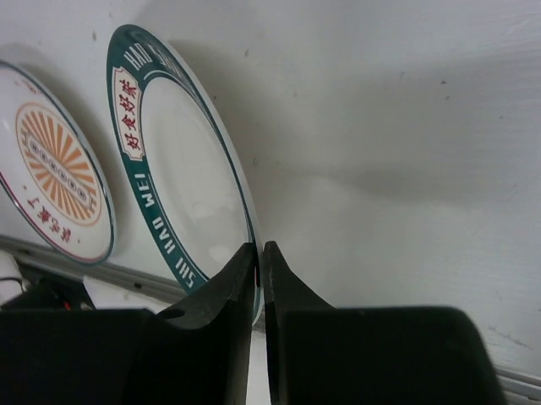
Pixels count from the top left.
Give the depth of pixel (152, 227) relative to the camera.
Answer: 248mm.
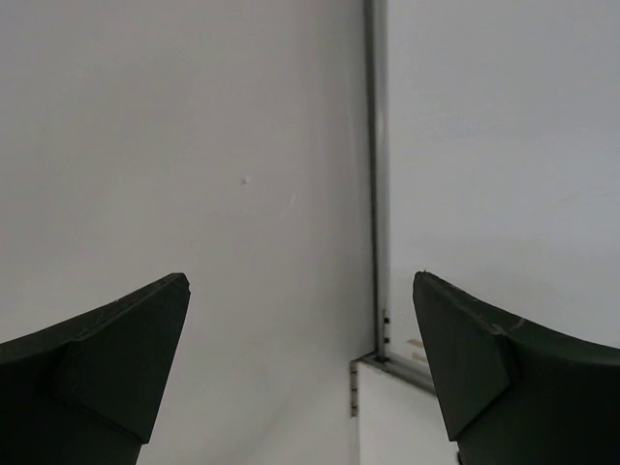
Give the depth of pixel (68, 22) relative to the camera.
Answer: 323mm.
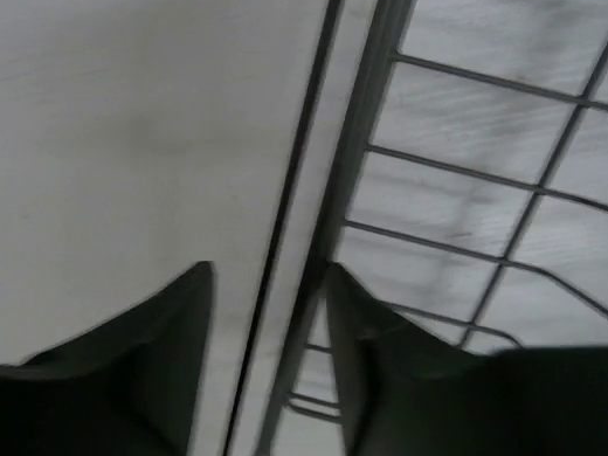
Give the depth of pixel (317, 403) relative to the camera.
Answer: 246mm.
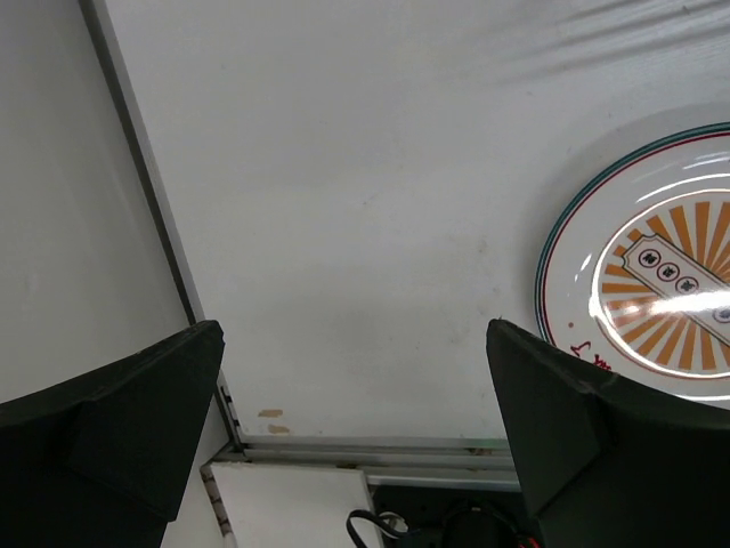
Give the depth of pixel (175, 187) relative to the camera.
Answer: 420mm.
